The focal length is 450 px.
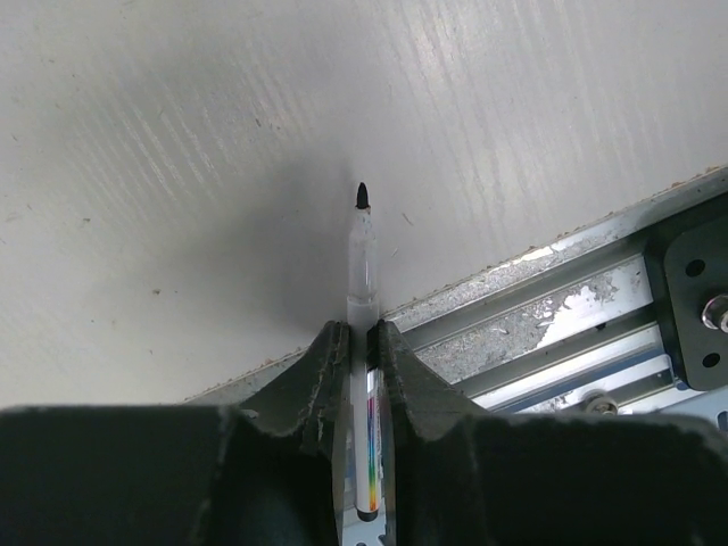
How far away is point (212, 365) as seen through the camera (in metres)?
0.156

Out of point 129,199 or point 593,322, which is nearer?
point 129,199

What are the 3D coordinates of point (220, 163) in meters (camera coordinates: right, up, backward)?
(-0.042, 0.033, -0.128)

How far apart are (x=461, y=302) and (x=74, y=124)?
129 mm

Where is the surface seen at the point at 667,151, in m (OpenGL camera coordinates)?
(0.091, 0.038, -0.132)

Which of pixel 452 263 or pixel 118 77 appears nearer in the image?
pixel 118 77

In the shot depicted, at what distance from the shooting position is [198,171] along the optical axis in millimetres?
129

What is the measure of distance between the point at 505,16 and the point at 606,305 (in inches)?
4.01

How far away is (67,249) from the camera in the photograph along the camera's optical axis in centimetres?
13.7

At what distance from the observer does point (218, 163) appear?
0.128 meters

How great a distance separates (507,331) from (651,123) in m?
0.078

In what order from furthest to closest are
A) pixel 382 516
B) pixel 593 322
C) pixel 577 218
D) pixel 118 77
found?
pixel 382 516 → pixel 593 322 → pixel 577 218 → pixel 118 77

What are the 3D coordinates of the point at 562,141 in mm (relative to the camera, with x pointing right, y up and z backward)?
(58, 40, -130)

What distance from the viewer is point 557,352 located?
0.165 m

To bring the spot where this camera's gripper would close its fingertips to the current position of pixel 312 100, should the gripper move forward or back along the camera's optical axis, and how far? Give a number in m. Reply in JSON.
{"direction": "back", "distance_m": 0.027}

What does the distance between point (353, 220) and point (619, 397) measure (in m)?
0.127

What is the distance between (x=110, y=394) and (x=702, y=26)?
0.710ft

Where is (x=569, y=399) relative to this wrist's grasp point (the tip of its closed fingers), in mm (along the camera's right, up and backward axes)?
(80, -30, -23)

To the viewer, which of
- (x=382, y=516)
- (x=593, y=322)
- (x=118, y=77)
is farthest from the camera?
(x=382, y=516)

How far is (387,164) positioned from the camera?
0.130 meters

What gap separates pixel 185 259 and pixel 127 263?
18 mm

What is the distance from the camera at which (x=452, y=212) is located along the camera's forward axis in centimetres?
13.7

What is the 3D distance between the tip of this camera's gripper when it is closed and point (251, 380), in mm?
46

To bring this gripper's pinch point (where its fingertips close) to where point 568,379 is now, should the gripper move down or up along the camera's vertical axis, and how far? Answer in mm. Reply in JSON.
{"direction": "down", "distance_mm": 21}

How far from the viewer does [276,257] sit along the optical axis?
0.141 metres

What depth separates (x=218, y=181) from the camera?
0.130 m

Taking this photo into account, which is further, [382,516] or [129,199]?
[382,516]
